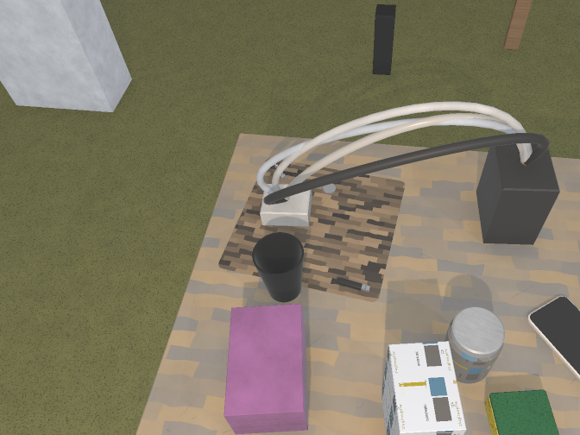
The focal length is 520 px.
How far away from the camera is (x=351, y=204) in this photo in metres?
0.87

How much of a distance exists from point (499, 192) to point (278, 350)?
0.38 metres

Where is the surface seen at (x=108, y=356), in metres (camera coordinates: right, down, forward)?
(-0.507, 0.390, 1.489)

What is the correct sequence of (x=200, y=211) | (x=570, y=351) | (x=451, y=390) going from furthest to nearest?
(x=200, y=211) > (x=570, y=351) > (x=451, y=390)

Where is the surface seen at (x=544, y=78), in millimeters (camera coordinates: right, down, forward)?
(1024, -559, 2036)

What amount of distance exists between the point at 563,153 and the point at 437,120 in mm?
1388

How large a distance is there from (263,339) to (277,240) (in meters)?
0.15

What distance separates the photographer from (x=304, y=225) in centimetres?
85.2

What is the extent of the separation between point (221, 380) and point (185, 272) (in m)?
0.95

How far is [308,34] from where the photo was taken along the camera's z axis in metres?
2.35

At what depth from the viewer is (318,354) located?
2.365 ft

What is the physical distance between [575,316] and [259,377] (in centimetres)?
44.8

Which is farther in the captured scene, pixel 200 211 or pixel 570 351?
pixel 200 211

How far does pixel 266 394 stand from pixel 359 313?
0.655 feet

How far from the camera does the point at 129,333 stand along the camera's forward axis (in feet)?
5.01

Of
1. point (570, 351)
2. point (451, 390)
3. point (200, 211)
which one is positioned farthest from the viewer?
point (200, 211)

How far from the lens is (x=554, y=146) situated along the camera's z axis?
71.42 inches

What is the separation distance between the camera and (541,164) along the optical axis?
0.72m

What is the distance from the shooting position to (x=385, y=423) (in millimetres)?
645

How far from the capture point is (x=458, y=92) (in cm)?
202.9

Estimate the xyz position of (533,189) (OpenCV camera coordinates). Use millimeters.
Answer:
(334, -38, 693)

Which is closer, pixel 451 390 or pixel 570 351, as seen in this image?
pixel 451 390
